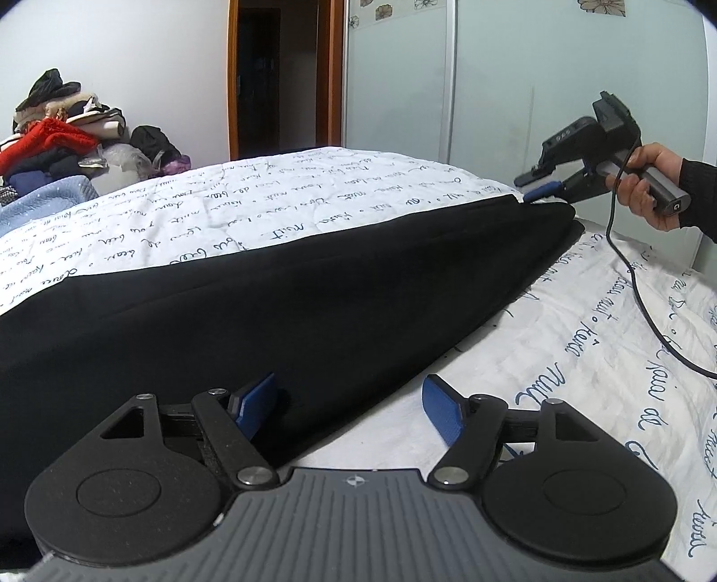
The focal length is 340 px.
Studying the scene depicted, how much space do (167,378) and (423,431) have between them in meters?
0.127

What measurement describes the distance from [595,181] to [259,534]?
0.424 meters

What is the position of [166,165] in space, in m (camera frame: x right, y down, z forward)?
(-1.284, -0.932, 1.867)

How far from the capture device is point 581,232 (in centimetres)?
34.9

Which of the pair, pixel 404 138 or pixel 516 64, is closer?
pixel 516 64

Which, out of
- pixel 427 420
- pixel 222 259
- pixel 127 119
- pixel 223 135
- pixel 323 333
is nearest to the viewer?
pixel 427 420

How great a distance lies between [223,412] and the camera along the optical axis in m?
0.088

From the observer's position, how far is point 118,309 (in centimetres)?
18.5

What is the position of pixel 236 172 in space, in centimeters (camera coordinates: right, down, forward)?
(-21.6, -23.7, 54.8)

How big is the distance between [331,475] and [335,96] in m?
1.771

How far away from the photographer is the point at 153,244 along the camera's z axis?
29.3 cm

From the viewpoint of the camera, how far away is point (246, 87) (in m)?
2.658

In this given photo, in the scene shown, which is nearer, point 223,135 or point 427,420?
point 427,420

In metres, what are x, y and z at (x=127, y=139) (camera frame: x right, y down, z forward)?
(-1.615, -1.156, 1.745)

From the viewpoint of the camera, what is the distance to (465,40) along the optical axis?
714mm

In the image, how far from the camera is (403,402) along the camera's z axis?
0.522 ft

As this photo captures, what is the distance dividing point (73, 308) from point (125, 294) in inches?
1.93

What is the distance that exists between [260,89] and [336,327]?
3.705 meters

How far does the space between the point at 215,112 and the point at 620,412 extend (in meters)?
2.818

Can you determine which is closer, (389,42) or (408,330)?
(408,330)

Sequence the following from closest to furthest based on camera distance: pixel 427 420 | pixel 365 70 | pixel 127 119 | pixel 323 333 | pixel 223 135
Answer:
pixel 427 420 < pixel 323 333 < pixel 365 70 < pixel 127 119 < pixel 223 135

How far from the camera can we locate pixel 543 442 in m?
0.068

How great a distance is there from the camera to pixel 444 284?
22.6 cm
